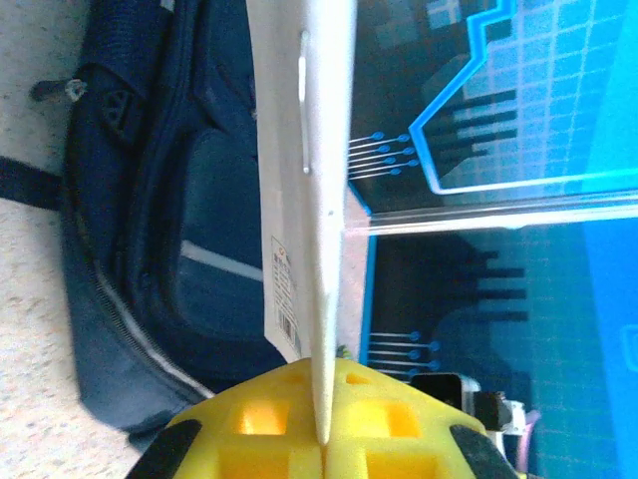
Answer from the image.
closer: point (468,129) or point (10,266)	point (10,266)
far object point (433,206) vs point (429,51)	point (433,206)
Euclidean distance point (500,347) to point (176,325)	64.2 centimetres
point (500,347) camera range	71.4 centimetres
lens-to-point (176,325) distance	26.3 centimetres
